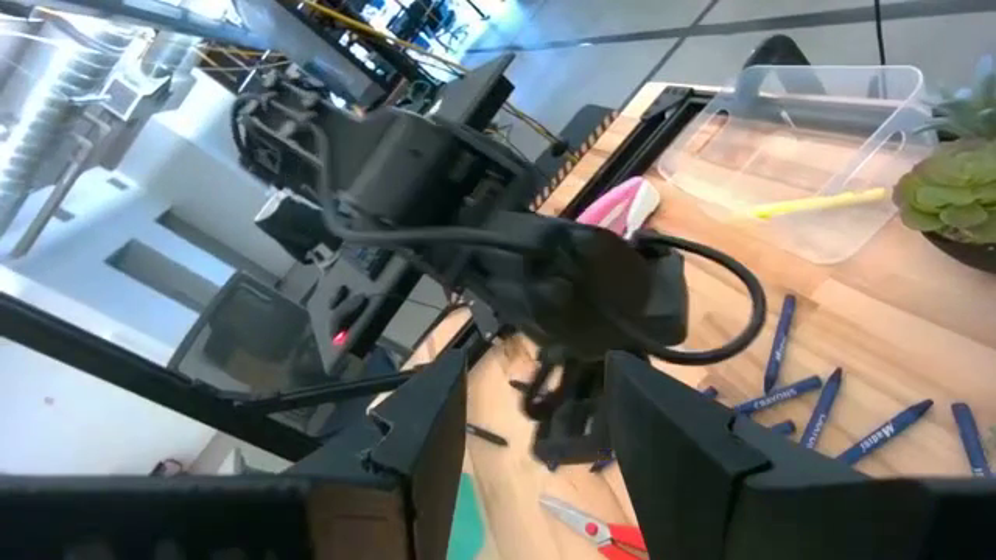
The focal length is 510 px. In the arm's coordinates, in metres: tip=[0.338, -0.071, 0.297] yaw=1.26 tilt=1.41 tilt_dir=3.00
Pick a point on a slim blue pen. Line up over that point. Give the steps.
Slim blue pen: pixel (959, 409)
Where the gripper would land: below the picture
Error right in the picture ≈ 0.075 m
Error up in the picture ≈ 0.122 m
Picture right, in the arm's axes = (cos(yaw), sin(yaw)) = (cos(1.26), sin(1.26)) = (0.306, 0.952)
Picture up, in the arm's axes = (-sin(yaw), cos(yaw)) = (-0.952, 0.306)
Move = error right × picture right + error up × picture up = 0.075 × (0.306, 0.952) + 0.122 × (-0.952, 0.306) = (-0.093, 0.109) m
New position = tip + move = (0.338, -0.071) + (-0.093, 0.109) = (0.245, 0.038) m
Length of the move = √((-0.093)² + 0.109²) = 0.143 m
Lined up before the move (within 0.02 m)? 0.143 ≥ 0.02, so no
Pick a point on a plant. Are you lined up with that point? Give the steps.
Plant: pixel (945, 192)
Where the gripper would land: below the picture
Error right in the picture ≈ 0.147 m
Error up in the picture ≈ 0.196 m
Picture right, in the arm's axes = (cos(yaw), sin(yaw)) = (cos(1.26), sin(1.26)) = (0.306, 0.952)
Picture up, in the arm's axes = (-sin(yaw), cos(yaw)) = (-0.952, 0.306)
Move = error right × picture right + error up × picture up = 0.147 × (0.306, 0.952) + 0.196 × (-0.952, 0.306) = (-0.142, 0.200) m
New position = tip + move = (0.338, -0.071) + (-0.142, 0.200) = (0.196, 0.129) m
Length of the move = √((-0.142)² + 0.200²) = 0.245 m
Lined up (within 0.02 m)? 0.245 ≥ 0.02, so no
